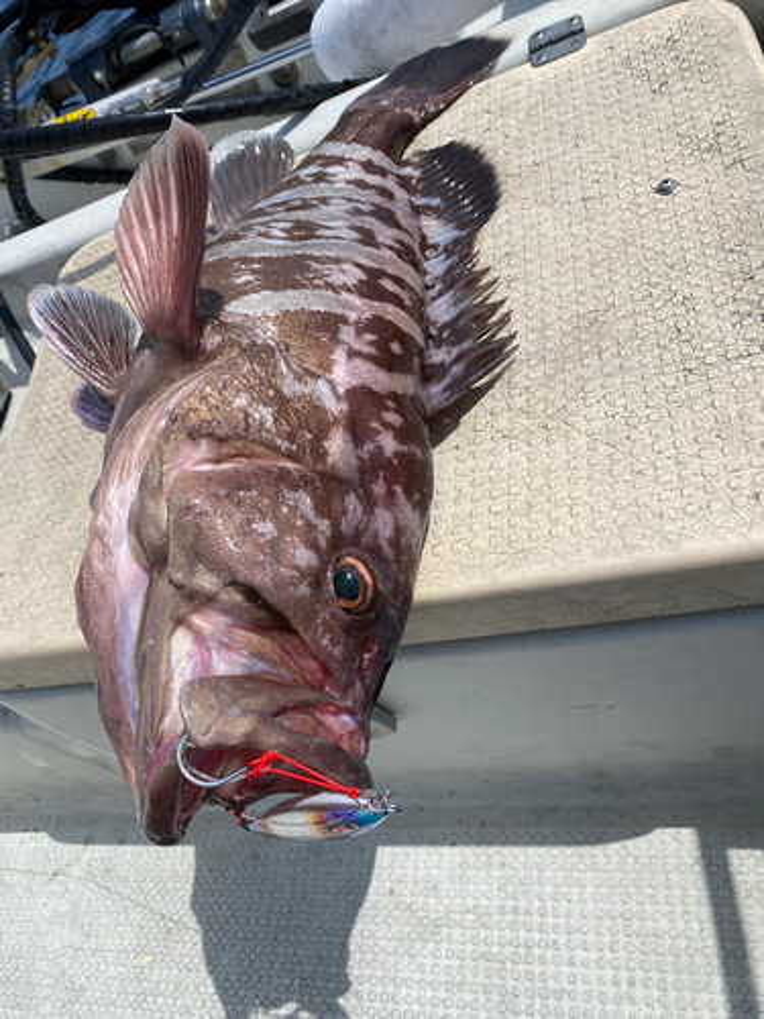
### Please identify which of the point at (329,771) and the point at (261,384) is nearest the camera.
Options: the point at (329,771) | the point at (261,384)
the point at (329,771)

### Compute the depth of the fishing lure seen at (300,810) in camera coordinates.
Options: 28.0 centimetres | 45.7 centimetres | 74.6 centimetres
45.7 centimetres

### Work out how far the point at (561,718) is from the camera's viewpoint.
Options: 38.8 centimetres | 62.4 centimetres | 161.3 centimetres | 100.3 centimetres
62.4 centimetres

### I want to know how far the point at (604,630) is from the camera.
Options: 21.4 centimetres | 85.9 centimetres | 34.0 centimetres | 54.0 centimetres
54.0 centimetres

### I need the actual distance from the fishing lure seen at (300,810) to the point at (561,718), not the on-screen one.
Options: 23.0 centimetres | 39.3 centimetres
23.0 centimetres

